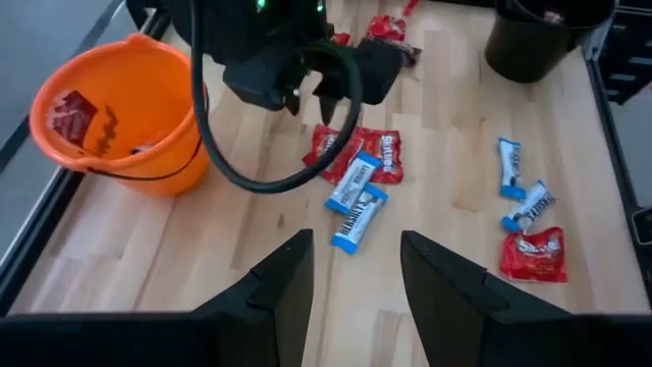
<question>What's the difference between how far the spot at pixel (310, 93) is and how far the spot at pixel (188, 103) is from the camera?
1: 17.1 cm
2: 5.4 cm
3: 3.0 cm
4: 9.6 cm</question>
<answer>4</answer>
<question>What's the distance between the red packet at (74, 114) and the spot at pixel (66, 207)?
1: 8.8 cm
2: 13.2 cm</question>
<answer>2</answer>
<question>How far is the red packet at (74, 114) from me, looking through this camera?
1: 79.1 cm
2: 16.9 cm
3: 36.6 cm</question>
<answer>3</answer>
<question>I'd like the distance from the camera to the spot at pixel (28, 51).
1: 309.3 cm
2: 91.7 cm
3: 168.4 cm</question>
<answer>3</answer>
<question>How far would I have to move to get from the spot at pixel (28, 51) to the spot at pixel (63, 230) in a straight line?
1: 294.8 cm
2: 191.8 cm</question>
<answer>2</answer>
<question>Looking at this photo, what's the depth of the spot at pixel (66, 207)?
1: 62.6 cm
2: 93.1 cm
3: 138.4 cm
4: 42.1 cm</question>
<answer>4</answer>
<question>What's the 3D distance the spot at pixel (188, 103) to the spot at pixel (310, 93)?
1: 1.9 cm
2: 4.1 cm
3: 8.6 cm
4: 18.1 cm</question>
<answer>4</answer>
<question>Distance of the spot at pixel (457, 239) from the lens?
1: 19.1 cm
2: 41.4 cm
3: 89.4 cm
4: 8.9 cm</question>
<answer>2</answer>
